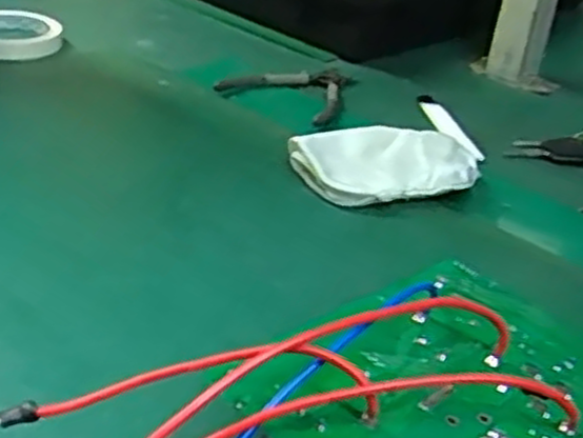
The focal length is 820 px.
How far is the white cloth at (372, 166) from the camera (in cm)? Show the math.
Edge pixels: (297, 174), (470, 152)
Physical span ~ 12.8 cm
Span in the image = sqrt((470 - 297)**2 + (174 - 152)**2) = 174 px
Distance from the camera = focal length * physical span / span in the image = 820 * 12.8 / 174 = 60.3 cm
